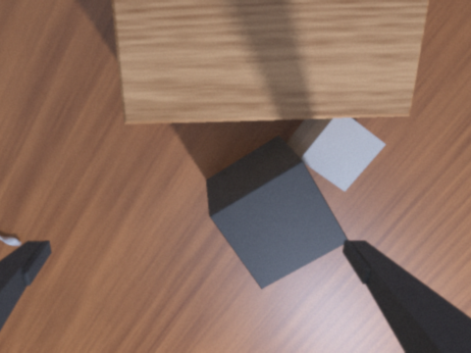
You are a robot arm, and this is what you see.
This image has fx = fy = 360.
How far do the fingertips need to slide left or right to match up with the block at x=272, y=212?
Right 0.033 m
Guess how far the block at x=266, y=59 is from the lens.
0.127 m
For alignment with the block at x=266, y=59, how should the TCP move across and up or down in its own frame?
Right 0.024 m, up 0.064 m
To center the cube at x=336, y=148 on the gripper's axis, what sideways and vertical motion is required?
Right 0.065 m, up 0.021 m
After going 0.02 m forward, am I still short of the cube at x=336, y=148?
Yes
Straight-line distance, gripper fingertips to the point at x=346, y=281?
0.142 m
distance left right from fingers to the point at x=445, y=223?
Right 0.150 m
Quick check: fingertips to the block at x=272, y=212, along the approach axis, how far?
0.029 m
